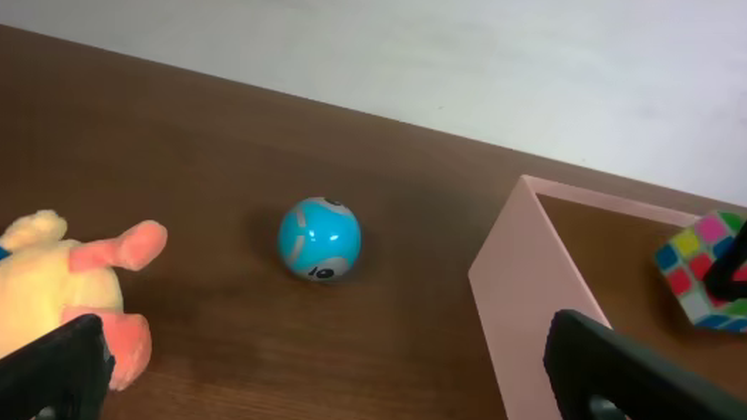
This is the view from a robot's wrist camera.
<question>If a sideways scanning beam hits the colour cube at <686, 257> after the blue ball, is it travelling toward the left or right?</question>
<answer>Right</answer>
<question>If the image's left-right axis were reversed, which side of the colour cube at <686, 257> would the blue ball be on: right or left?</question>
<answer>Right</answer>
